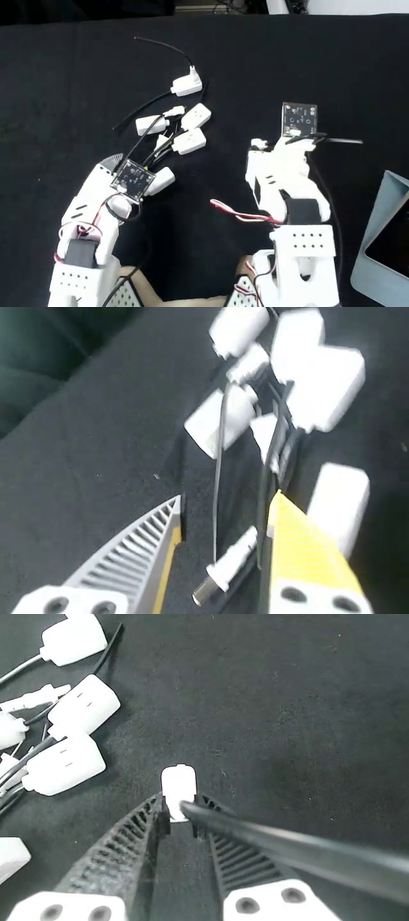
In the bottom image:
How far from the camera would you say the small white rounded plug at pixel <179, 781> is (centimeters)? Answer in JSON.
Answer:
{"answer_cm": 13.3}
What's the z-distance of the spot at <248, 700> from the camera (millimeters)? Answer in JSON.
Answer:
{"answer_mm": 230}
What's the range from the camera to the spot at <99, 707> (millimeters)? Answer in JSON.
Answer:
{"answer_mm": 222}
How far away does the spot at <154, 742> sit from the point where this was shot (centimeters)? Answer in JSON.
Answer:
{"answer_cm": 22.7}
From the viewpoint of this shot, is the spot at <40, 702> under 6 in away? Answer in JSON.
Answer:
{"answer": false}
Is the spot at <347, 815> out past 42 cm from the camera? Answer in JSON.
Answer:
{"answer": false}
